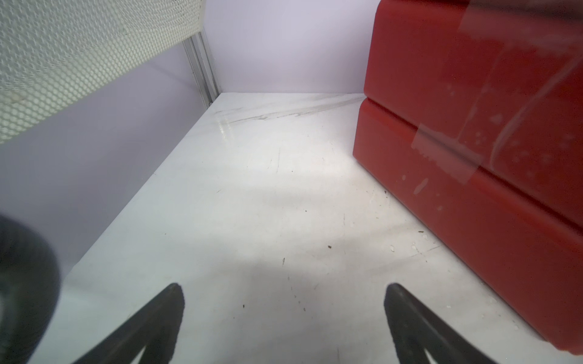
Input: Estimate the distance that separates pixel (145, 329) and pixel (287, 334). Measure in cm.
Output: About 11.0cm, straight-line.
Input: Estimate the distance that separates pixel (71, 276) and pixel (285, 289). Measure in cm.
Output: About 21.5cm, straight-line.
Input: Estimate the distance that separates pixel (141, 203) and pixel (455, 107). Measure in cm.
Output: About 32.4cm, straight-line.
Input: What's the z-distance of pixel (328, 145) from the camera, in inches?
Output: Its depth is about 11.4in.
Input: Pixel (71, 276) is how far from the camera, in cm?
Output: Looks like 20.2cm.
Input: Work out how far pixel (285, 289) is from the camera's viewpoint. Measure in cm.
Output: Estimated at 17.1cm.
